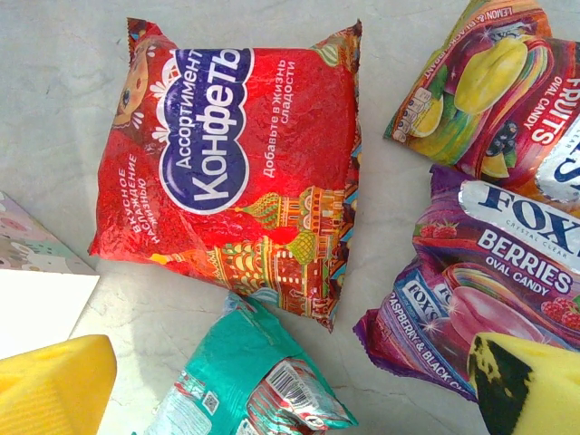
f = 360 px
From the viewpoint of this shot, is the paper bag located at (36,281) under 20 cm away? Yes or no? No
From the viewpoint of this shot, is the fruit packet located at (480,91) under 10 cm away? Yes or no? No
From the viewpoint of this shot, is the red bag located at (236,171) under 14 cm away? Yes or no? No
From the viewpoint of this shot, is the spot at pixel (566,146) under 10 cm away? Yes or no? No
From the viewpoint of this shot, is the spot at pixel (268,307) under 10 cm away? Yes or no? No
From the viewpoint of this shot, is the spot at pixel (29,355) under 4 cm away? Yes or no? No
